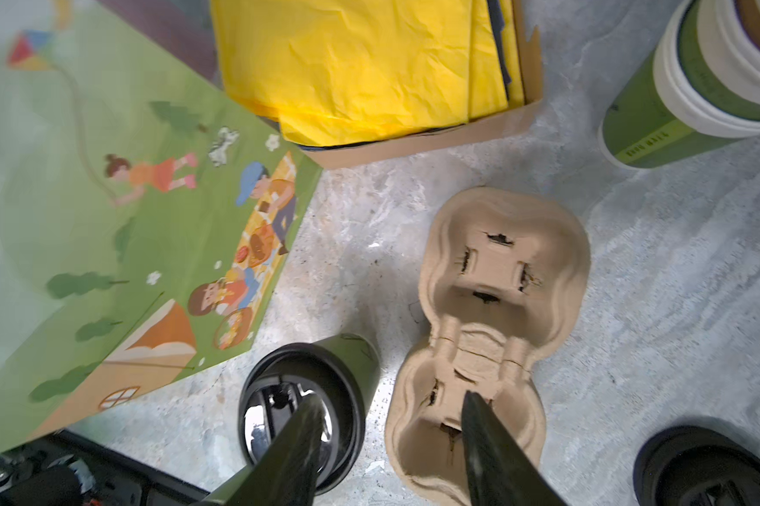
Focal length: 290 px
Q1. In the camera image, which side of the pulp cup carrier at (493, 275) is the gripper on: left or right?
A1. Left.

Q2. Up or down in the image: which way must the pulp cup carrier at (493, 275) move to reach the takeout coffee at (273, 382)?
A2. Down.

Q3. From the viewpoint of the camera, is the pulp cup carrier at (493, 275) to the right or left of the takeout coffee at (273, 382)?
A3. Right.

